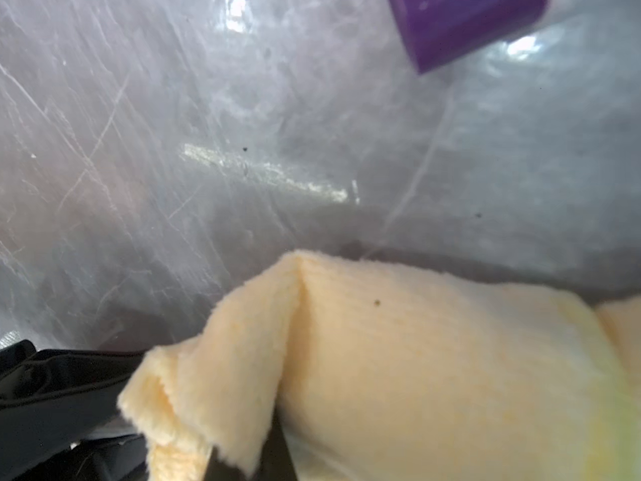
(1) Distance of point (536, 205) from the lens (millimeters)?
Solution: 88 mm
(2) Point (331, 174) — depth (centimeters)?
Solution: 9.7 cm
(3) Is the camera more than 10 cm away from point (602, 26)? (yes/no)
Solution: no
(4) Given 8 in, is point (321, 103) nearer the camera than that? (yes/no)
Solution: yes
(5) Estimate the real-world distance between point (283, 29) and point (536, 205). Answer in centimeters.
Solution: 7.2 cm
